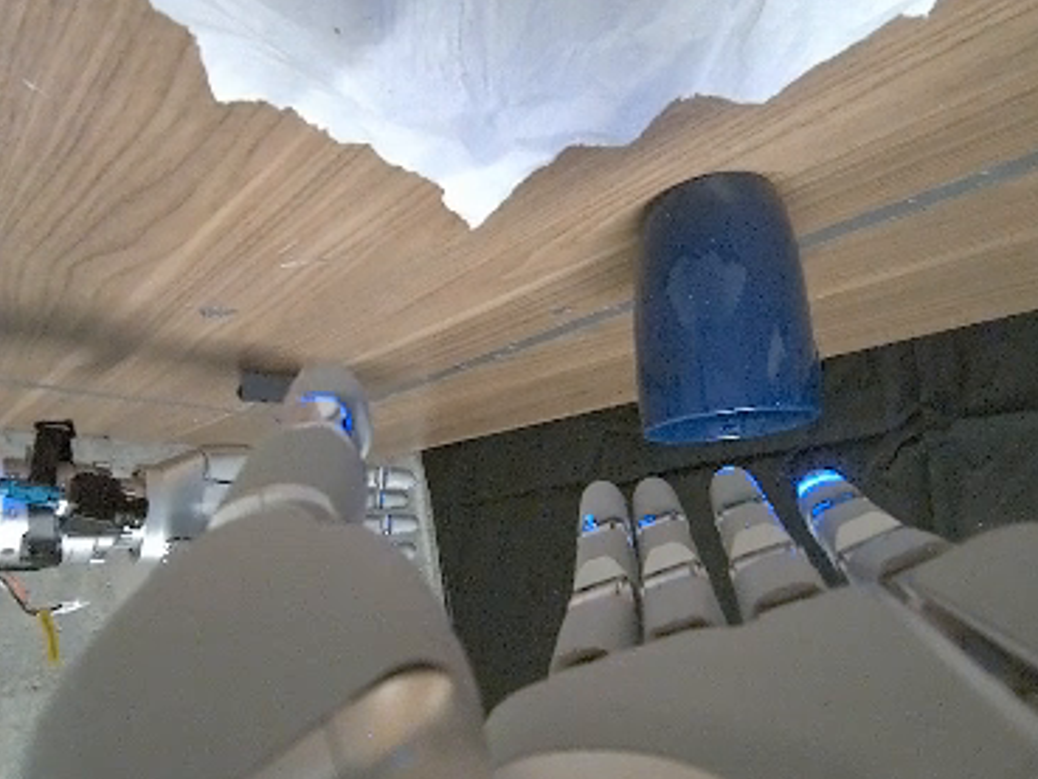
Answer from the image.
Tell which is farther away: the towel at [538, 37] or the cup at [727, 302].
I think the cup.
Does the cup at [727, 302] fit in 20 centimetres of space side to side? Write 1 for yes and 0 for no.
1
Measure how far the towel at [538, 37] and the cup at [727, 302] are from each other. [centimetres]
Somewhere around 13.1 centimetres.
